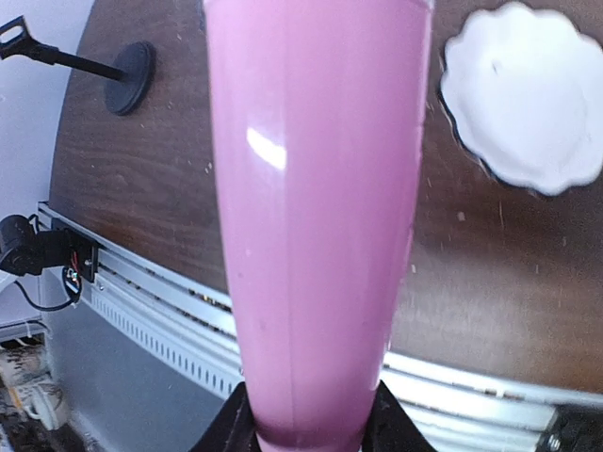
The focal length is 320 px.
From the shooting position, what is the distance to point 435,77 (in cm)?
22.5

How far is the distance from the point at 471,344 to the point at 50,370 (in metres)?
0.911

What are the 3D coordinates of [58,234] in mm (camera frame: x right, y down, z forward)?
(-409, 17, 420)

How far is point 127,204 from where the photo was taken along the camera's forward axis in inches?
15.07

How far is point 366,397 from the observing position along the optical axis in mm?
67

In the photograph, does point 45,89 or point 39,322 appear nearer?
point 45,89

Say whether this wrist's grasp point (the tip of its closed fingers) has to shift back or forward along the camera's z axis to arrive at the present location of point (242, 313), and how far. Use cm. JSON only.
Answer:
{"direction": "back", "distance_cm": 3.2}

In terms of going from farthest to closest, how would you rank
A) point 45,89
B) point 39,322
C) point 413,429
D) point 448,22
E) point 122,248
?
point 39,322
point 45,89
point 122,248
point 448,22
point 413,429

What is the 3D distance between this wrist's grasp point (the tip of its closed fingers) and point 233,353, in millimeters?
249

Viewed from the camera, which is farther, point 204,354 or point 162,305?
point 162,305

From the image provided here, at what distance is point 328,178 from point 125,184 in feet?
1.386

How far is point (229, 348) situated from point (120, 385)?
0.923 ft

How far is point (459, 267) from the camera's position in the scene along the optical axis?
0.737 feet

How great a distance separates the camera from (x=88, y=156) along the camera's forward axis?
435 mm

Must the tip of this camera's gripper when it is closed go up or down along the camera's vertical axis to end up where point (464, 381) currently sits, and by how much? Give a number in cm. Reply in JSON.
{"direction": "down", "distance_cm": 7.7}

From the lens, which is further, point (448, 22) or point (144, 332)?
point (144, 332)

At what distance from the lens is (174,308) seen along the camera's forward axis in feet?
1.149

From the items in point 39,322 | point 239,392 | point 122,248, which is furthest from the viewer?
point 39,322

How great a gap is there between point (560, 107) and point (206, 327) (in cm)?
39.3

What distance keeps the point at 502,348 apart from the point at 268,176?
25.4 centimetres

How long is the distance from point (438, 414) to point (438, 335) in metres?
0.078

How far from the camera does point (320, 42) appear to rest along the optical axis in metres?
0.039

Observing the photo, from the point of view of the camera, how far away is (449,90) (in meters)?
0.191

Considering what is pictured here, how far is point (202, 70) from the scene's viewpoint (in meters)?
0.325

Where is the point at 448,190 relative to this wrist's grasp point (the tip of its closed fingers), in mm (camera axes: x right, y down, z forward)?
(106, -80, 135)

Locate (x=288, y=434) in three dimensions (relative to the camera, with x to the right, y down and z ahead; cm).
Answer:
(-0.4, 5.2, 6.7)

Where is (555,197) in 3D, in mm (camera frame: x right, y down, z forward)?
(188, -20, 190)
